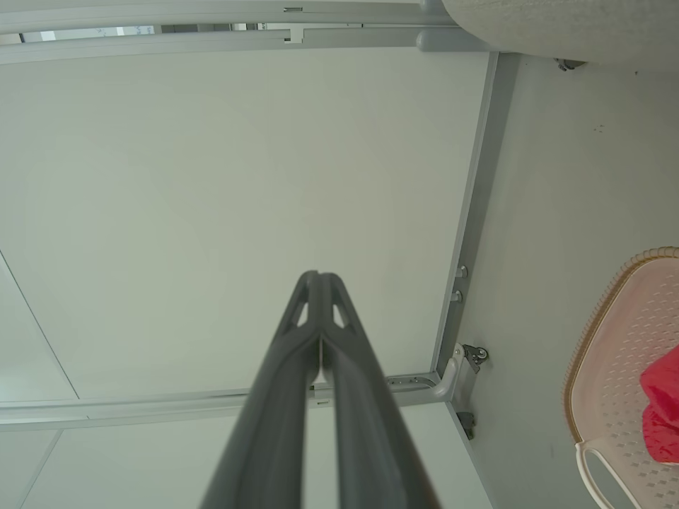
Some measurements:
Determine whether the point at (621, 475) is located at a distance greater than 0.82 m from the camera. Answer yes or no. no
Depth reading at the point at (249, 80) (m)? approx. 0.706 m
Camera distance of the point at (35, 325) (m)? approx. 0.904 m
What is the depth value of the point at (527, 326) (m)? approx. 0.815 m
Give the depth of the point at (475, 357) relative to the camera. Give it in m. approx. 0.968 m
Estimate the distance from the camera to the point at (474, 107). Give it in m. approx. 0.796 m
Can you tell how far the point at (493, 215) is from the camera (m)? approx. 0.923 m
